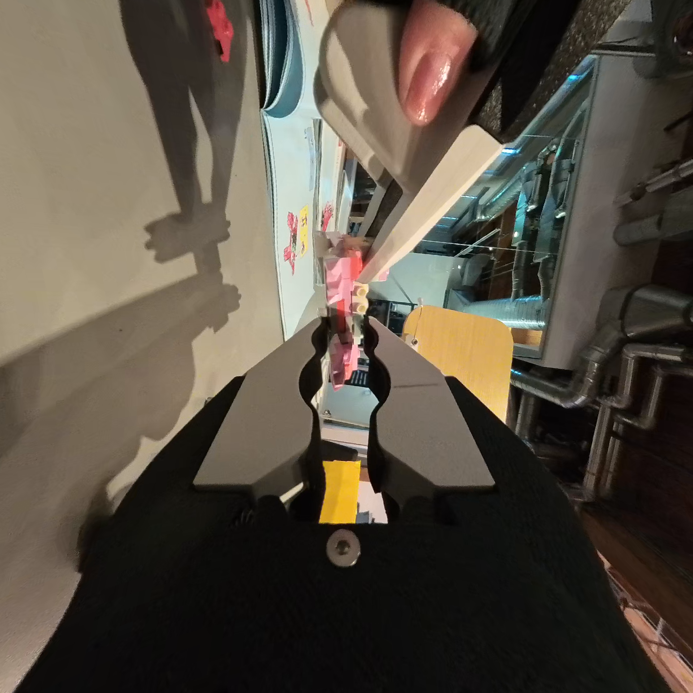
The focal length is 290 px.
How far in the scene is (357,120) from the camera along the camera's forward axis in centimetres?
9.0

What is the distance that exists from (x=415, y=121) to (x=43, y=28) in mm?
98

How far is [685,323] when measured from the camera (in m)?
1.972

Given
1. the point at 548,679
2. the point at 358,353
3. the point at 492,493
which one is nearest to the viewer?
the point at 548,679

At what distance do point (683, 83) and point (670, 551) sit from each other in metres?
3.740

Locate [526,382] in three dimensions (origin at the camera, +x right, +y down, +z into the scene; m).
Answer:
(1.938, 0.383, 3.131)

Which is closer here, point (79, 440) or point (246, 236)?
point (79, 440)

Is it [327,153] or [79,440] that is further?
[327,153]

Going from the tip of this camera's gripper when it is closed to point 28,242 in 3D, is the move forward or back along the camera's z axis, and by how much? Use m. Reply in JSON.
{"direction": "back", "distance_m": 0.078}

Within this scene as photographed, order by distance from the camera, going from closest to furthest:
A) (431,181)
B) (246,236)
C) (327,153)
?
(431,181) → (246,236) → (327,153)

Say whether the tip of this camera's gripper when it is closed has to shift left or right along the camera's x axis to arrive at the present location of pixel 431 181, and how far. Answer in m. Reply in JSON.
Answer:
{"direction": "right", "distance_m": 0.028}

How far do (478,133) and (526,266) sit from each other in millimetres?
4933

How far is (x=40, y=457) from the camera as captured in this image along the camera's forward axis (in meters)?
0.086

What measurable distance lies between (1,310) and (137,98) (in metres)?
0.082

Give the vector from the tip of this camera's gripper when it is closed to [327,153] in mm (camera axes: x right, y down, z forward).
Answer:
(-23, -224, 204)

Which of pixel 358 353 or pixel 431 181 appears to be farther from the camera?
pixel 358 353

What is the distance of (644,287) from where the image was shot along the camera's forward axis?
2299 millimetres

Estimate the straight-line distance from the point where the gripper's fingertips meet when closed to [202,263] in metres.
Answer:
0.079

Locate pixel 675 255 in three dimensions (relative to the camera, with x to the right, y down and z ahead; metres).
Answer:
(2.845, -0.788, 2.514)

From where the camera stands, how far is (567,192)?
10.480 ft

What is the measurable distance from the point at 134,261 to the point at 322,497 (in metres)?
0.412

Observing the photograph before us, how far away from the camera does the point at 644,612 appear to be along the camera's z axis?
230.3 cm

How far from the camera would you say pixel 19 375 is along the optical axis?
77mm

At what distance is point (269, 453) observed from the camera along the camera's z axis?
7.1 cm

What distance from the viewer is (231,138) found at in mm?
158

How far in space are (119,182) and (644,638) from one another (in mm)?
4058

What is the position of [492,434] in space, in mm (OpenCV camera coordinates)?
(38, 23, 75)
